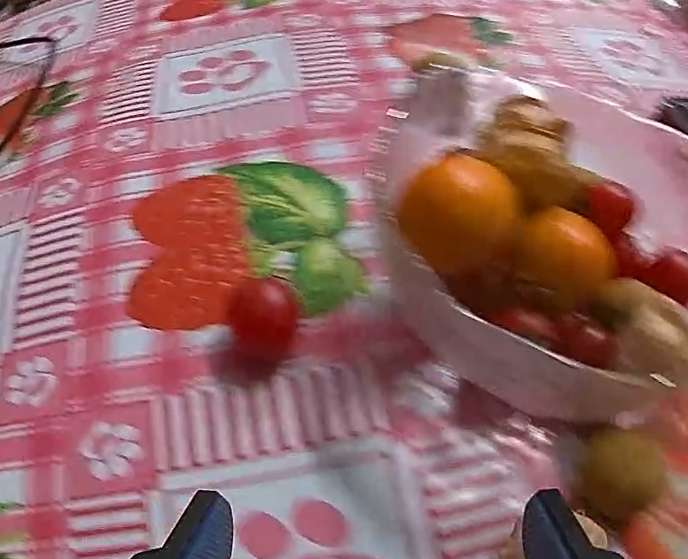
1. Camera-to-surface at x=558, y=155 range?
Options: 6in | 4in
6in
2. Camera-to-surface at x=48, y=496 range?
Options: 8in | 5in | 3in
5in
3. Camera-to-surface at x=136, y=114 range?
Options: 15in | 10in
10in
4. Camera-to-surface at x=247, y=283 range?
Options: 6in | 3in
6in
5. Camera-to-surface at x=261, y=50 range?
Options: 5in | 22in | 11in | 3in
11in
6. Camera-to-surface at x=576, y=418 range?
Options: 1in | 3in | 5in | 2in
5in
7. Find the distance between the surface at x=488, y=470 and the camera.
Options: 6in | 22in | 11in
6in
